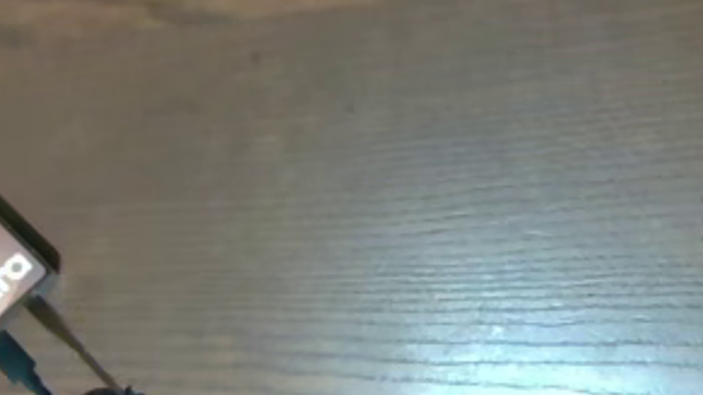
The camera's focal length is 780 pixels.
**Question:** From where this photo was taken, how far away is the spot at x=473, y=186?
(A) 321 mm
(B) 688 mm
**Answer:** (A)

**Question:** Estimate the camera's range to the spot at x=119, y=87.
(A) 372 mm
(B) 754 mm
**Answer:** (A)

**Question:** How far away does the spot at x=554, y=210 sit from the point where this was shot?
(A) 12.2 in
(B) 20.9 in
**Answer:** (A)

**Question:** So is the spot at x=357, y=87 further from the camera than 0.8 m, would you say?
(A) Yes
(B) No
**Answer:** (B)

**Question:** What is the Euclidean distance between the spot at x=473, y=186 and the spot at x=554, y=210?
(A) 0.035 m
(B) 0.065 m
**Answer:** (A)

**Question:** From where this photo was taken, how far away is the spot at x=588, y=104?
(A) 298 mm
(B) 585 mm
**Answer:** (A)

